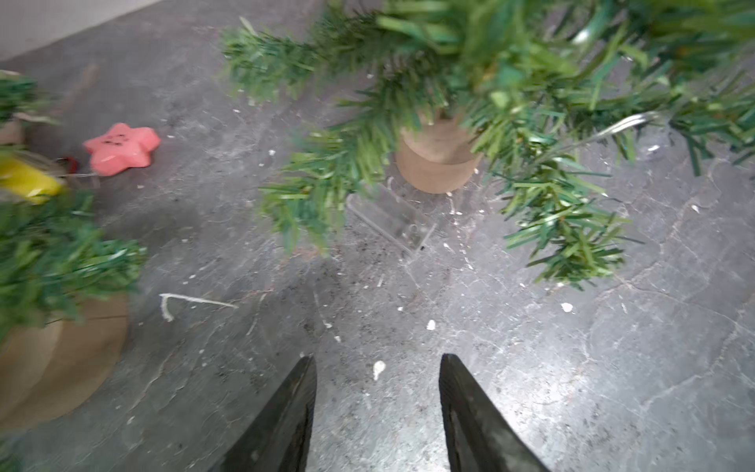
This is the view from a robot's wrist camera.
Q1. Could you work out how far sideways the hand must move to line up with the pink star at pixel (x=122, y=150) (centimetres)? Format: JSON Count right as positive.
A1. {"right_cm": -25.1}

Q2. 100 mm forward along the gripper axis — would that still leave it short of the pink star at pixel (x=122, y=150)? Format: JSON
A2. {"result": true}

